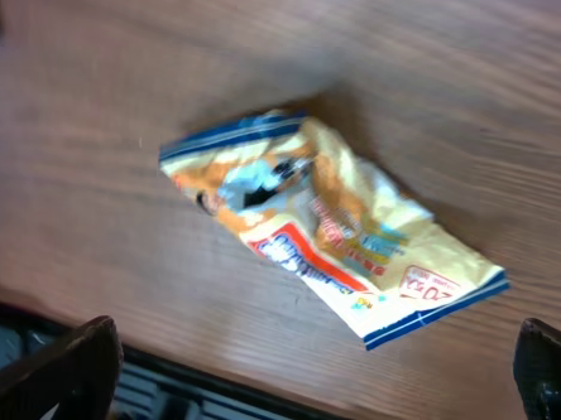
[request] What forward advance puts the fingertips level with the packet seen at <269, 169>?
[reply] About 154 mm along the axis.
[request] In this picture, the packet seen at <269, 169> is left of the gripper or right?
[reply] Left, judging by the image.
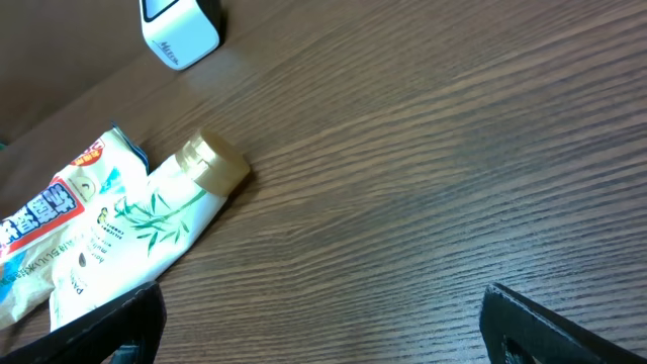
[request] What forward advance puts the fingertips level with the packet seen at <38, 237>?
[reply] About 171 mm along the axis.
[request] In this picture, the packet seen at <38, 237> is left of the gripper or right?
[reply] Left, judging by the image.
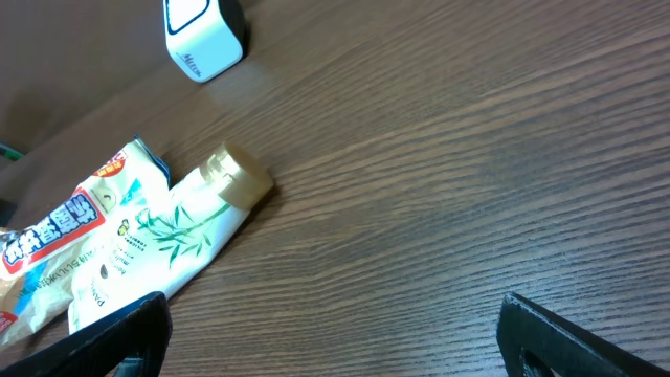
[request] What forward advance puts the fingertips level with the packet seen at <49, 249>?
[reply] About 175 mm along the axis.
[request] In this picture, the packet seen at <49, 249> is left of the gripper or right?
[reply] Left, judging by the image.
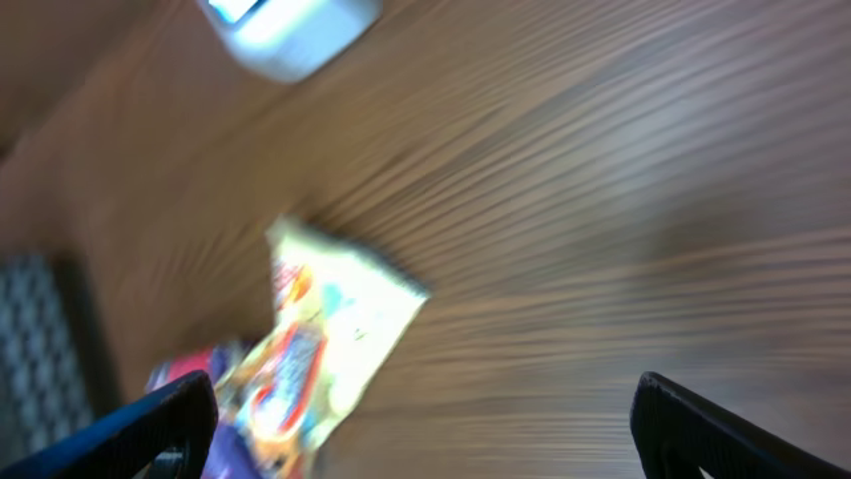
[request] What forward advance puts the fingertips level with the packet?
[reply] About 180 mm along the axis.
[request] In this picture, the packet is left of the gripper or right?
[reply] Left, judging by the image.
